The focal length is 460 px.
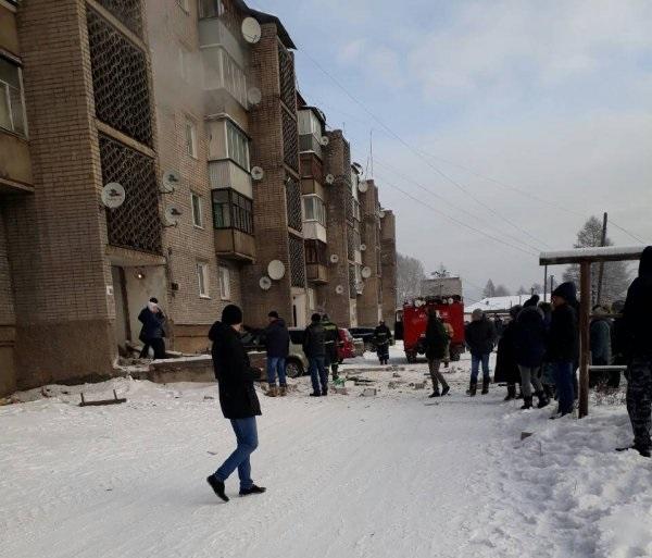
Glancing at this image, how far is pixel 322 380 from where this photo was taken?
1034cm

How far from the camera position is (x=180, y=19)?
16.7m

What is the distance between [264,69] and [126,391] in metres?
17.0

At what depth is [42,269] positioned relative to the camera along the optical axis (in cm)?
1006

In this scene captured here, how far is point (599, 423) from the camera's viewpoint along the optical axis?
5.14 metres

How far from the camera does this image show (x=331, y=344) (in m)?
13.2

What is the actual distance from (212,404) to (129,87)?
27.5 ft

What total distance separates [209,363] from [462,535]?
839 cm

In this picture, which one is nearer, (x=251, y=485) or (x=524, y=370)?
(x=251, y=485)

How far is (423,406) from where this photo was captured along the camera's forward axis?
8.77m

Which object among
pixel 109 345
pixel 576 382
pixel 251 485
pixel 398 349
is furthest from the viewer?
pixel 398 349

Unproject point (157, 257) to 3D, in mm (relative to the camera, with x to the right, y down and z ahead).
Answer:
(-4490, -578, 12281)

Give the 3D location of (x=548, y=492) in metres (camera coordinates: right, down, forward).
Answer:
(1.85, 1.77, 3.85)

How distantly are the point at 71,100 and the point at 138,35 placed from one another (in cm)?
355

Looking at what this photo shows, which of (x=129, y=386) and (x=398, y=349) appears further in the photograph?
(x=398, y=349)

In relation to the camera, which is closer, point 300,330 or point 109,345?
point 109,345

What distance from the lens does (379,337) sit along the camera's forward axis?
61.5ft

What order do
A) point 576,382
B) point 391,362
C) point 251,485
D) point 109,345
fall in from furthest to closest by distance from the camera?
point 391,362 > point 109,345 > point 576,382 > point 251,485

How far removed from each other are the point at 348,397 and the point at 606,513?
7.25m

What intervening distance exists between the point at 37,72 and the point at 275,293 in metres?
12.6

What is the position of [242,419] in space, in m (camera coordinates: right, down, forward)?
(-0.74, 1.25, 4.12)

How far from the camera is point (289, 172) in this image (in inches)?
893

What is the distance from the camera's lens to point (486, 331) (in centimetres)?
950
